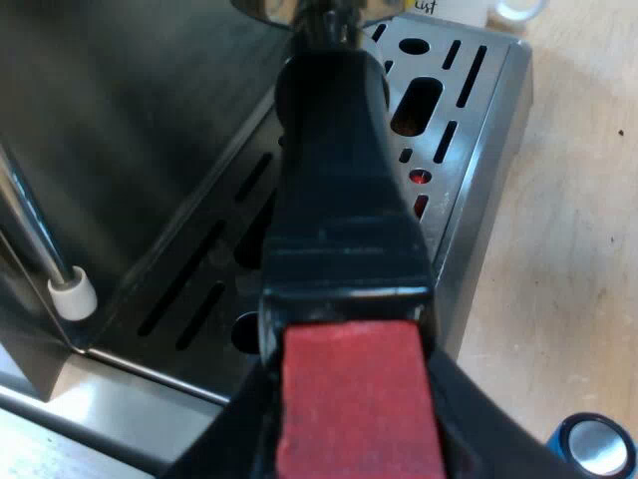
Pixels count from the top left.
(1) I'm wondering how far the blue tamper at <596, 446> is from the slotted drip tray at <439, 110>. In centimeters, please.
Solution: 19.6
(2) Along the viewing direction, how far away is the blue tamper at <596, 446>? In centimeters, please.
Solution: 19.0
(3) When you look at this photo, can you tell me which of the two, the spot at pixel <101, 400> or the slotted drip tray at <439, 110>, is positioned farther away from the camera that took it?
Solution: slotted drip tray at <439, 110>
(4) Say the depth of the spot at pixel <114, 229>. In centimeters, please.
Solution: 22.7
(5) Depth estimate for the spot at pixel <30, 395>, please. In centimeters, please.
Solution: 21.4
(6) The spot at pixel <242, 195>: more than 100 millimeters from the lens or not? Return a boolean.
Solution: true
